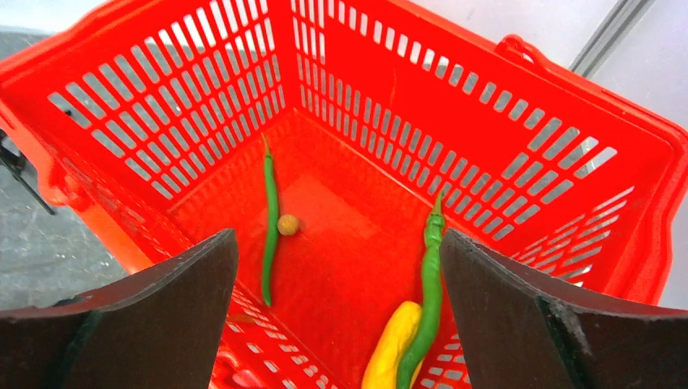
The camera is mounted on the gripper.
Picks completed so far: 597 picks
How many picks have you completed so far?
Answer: 597 picks
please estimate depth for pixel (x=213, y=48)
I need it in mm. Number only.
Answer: 390
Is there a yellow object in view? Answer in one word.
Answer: Yes
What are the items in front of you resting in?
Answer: They are lying on the bottom of a red plastic crate with slotted sides.
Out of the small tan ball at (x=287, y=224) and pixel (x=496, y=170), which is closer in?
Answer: pixel (x=496, y=170)
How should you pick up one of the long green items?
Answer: Grip it gently around the middle so that you don't crush or snap it.
